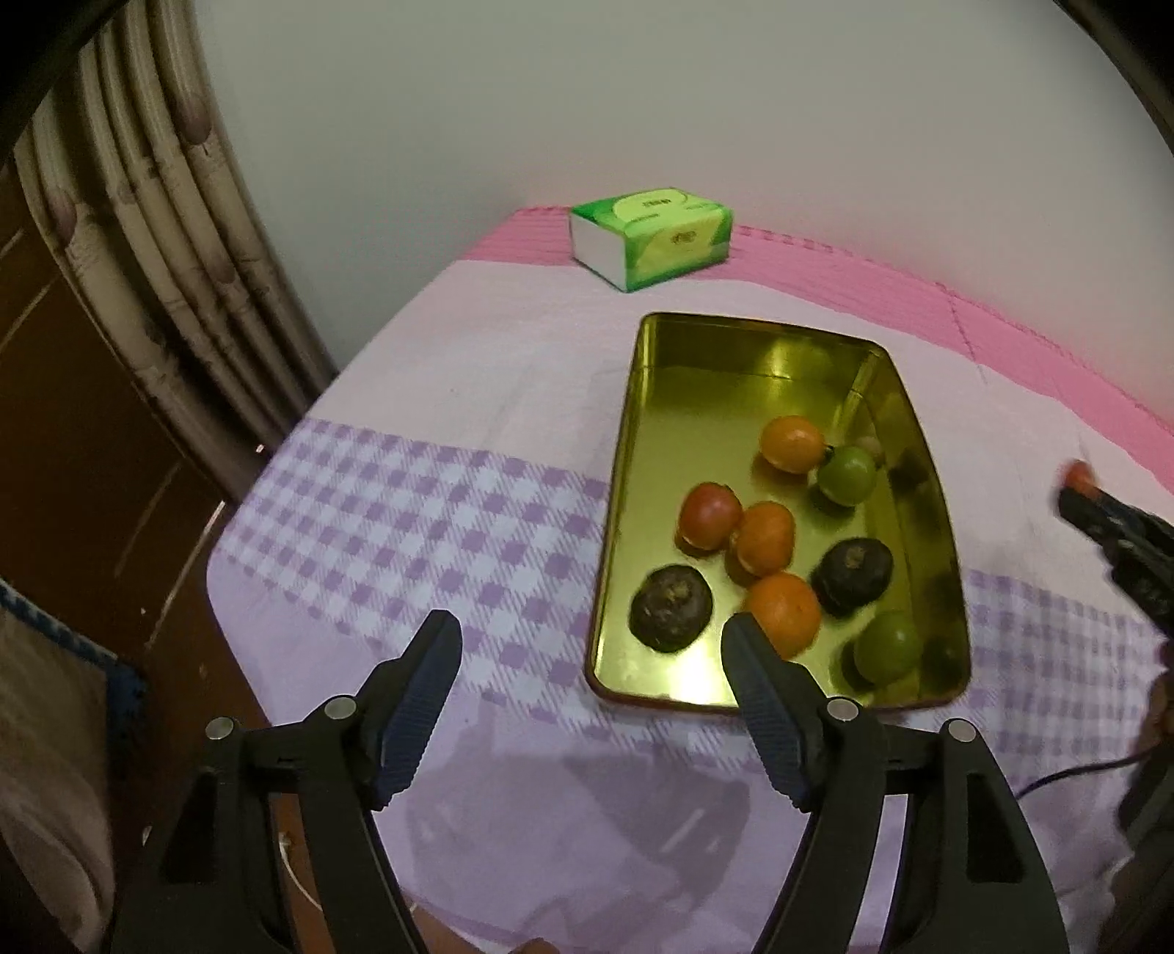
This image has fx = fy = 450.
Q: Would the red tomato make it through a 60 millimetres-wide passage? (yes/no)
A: Yes.
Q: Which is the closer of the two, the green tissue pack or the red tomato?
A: red tomato
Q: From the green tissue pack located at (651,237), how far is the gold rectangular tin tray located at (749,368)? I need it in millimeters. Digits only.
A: 150
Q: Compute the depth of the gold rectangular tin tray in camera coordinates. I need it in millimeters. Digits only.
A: 298
